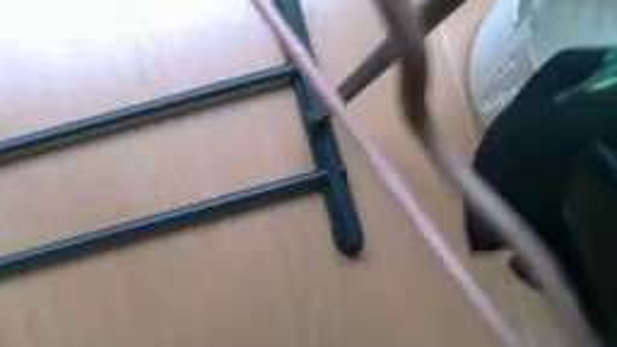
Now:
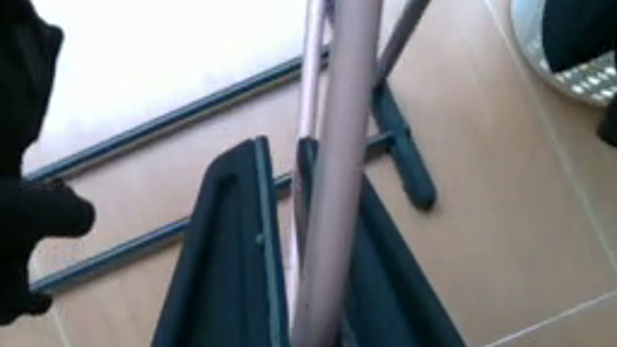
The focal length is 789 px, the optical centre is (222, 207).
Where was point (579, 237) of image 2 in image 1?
[500, 306]
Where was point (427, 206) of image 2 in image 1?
[353, 252]
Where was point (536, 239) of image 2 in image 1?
[456, 302]
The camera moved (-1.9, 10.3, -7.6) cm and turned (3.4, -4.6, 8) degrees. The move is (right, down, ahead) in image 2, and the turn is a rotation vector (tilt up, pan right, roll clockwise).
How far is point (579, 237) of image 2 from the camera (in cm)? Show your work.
Match in image 1: (500, 306)
Lens distortion: small
Without the rotation = (500, 306) rotated by (-3.4, 4.6, -8) degrees = (591, 312)
Disparity in y = 312 - 237 = 75 px
Pixels from centre = 312 - 207 = 105 px
Depth = (focal length * move down - pixels from centre * move ahead) / disparity = (789 * 10.3 - 105 * (-7.6)) / 75 = (8126.7 - (-798)) / 75 = 8924.7 / 75 = 119.0 cm
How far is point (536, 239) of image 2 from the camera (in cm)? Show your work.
Match in image 1: (456, 302)
Lens distortion: small
Without the rotation = (456, 302) rotated by (-3.4, 4.6, -8) degrees = (544, 314)
Disparity in y = 314 - 239 = 75 px
Pixels from centre = 314 - 207 = 107 px
Depth = (focal length * move down - pixels from centre * move ahead) / disparity = (789 * 10.3 - 107 * (-7.6)) / 75 = (8126.7 - (-813.2)) / 75 = 8939.9 / 75 = 119.2 cm
